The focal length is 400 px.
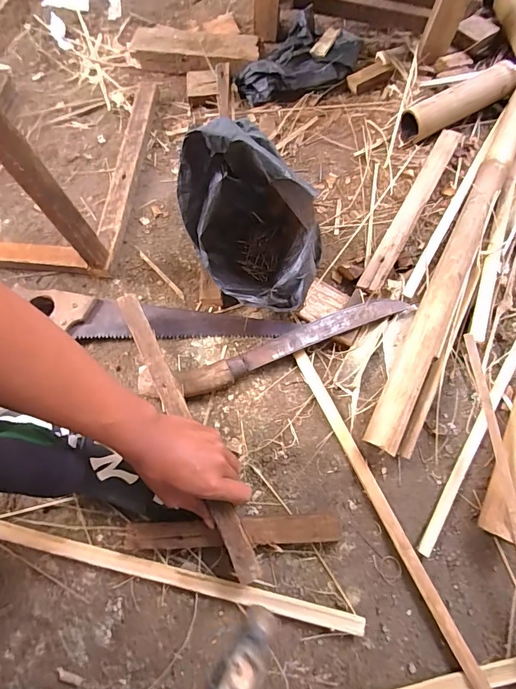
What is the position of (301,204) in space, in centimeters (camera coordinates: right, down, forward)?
(5.4, -17.2, 48.1)

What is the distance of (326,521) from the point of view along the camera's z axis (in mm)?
454

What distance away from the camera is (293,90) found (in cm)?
65.5

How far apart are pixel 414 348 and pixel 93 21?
0.857m

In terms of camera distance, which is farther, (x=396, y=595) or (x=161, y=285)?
(x=161, y=285)

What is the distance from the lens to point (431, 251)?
55.6 centimetres

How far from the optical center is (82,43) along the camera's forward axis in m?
0.749

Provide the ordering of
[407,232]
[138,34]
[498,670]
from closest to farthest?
[498,670], [407,232], [138,34]

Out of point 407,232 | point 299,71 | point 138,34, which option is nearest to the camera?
point 407,232

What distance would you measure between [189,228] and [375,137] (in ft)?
1.191

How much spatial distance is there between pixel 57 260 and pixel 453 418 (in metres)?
0.576

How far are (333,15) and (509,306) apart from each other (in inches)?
23.79

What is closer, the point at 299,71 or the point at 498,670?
the point at 498,670

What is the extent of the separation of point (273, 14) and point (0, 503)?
2.840 ft

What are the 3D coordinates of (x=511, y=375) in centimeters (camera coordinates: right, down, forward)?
(32.8, 4.0, 50.5)

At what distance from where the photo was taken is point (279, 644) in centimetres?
44.5

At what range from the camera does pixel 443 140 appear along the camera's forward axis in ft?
1.965

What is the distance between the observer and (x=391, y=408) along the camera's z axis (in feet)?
1.545

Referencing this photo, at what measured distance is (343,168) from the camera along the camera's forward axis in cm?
62.2

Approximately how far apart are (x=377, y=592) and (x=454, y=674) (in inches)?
4.04

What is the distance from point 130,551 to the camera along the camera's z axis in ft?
1.559

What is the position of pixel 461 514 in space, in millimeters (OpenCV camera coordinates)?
(242, 202, 469)

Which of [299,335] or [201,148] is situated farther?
[299,335]
